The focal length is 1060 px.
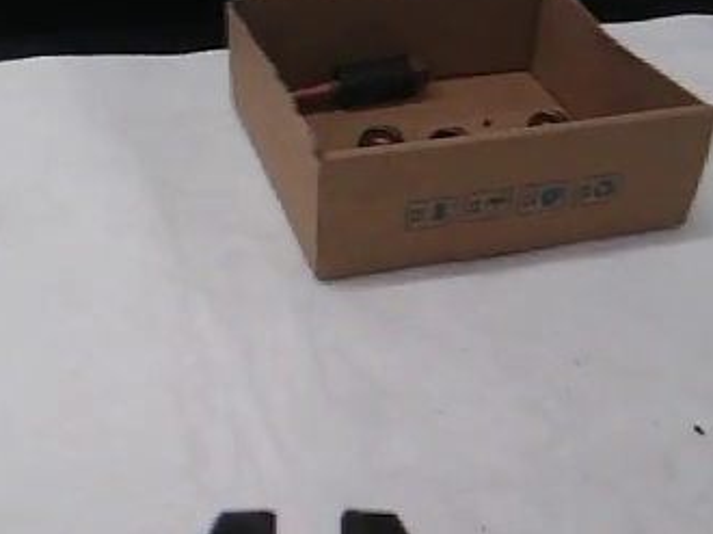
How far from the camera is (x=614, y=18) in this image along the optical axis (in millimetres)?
640

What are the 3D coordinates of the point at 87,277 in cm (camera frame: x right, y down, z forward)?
(-9.7, 0.4, 37.9)

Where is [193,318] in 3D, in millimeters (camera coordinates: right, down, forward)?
(-56, 18, 365)

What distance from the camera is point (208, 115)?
1.598 feet

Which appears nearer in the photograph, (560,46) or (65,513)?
(65,513)

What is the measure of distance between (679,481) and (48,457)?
0.185m

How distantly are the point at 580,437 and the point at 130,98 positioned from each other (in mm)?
274

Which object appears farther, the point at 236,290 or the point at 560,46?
the point at 560,46

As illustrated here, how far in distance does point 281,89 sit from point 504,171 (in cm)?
8.9

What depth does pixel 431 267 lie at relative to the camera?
0.397 m

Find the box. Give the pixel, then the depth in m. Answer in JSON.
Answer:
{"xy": [517, 208], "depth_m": 0.389}

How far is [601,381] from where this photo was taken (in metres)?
0.353

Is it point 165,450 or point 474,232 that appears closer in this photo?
point 165,450

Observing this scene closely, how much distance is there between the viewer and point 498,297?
38.5cm

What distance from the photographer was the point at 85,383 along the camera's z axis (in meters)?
0.334

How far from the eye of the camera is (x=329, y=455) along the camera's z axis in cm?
31.7

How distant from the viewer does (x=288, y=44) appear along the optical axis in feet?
1.575

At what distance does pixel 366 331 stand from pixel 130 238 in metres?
0.102
